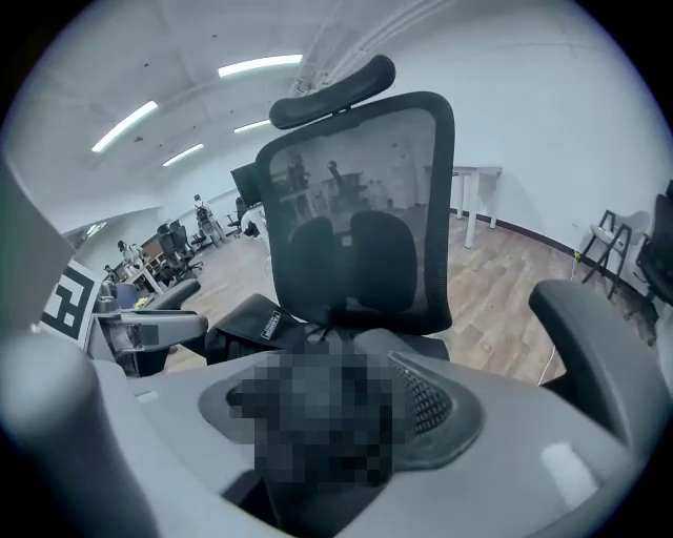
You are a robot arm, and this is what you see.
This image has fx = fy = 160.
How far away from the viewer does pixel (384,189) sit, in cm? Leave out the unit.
29.5

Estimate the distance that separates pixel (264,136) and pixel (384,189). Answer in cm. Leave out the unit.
623.1

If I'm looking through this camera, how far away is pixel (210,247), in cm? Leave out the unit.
442.0

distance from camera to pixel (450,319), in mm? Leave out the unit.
303

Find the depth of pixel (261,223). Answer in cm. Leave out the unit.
188.5

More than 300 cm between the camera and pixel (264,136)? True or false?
True

